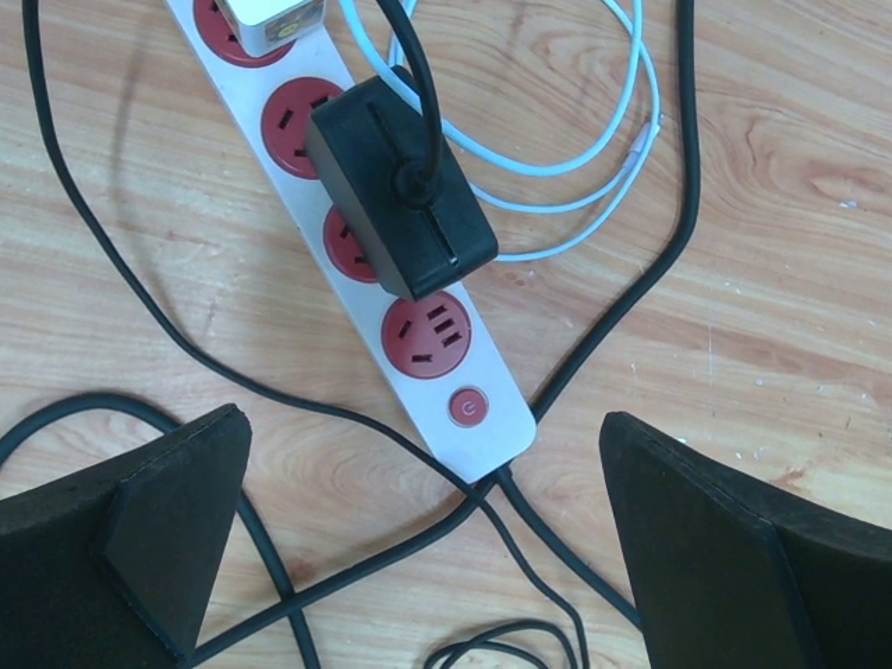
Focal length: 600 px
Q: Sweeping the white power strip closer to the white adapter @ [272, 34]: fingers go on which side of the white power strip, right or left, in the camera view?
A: right
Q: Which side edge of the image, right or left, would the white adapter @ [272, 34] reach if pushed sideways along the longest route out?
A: right
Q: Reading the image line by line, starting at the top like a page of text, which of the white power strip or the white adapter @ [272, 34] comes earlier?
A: the white adapter
